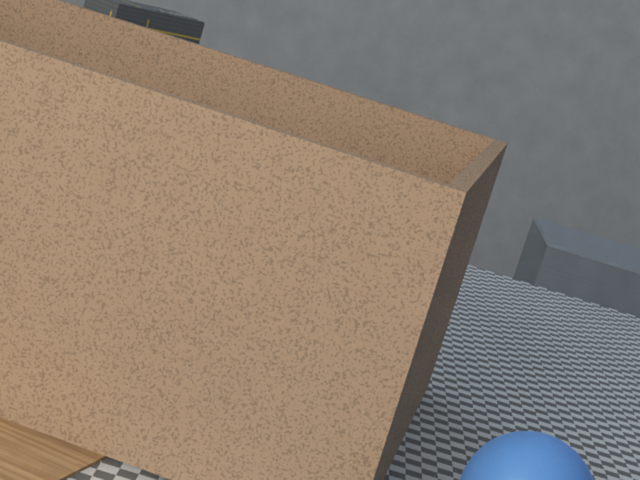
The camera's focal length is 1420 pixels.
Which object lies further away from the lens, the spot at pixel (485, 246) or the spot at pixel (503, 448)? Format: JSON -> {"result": "spot at pixel (485, 246)"}
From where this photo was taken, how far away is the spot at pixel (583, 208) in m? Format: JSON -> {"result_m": 4.87}
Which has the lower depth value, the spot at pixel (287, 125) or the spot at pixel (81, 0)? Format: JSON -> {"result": "spot at pixel (287, 125)"}
